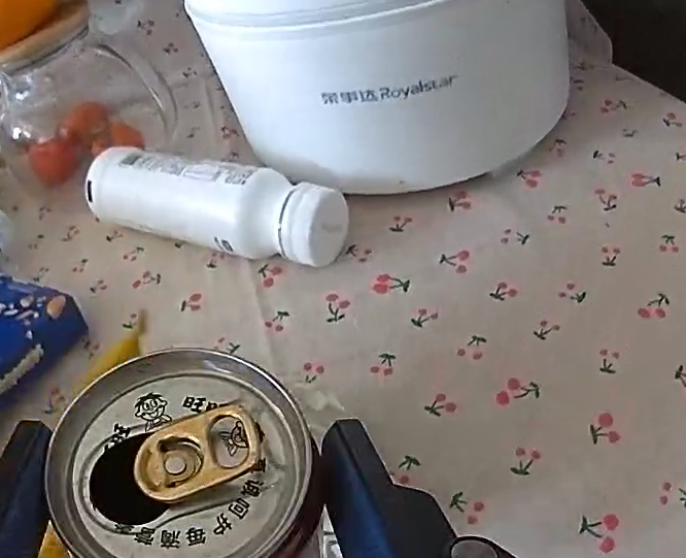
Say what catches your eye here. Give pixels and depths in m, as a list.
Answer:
- cherry-print cloth (652, 373): 0.240 m
- white pot (377, 25): 0.266 m
- red drink can (178, 466): 0.105 m
- white bottle (219, 208): 0.320 m

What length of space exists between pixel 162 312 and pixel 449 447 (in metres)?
0.174

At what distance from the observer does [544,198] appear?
0.327 m

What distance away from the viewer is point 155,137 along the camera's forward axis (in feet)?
1.428

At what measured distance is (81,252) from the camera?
389mm

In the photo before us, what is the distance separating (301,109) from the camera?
31.1 cm

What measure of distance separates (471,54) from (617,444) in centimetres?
18.0

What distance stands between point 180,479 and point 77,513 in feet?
0.065

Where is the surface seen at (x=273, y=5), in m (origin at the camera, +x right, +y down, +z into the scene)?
(-0.027, -0.124, 0.270)

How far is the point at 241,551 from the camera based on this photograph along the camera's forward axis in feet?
0.314

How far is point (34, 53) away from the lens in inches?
14.31

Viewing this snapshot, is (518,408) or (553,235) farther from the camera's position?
(553,235)

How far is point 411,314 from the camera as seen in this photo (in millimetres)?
295

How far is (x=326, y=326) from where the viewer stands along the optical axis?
0.984ft

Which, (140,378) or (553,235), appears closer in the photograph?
(140,378)

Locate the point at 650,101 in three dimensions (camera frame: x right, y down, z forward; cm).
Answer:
(20.2, -10.9, 36.3)

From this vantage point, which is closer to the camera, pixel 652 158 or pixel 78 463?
pixel 78 463

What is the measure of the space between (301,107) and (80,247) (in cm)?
18.5
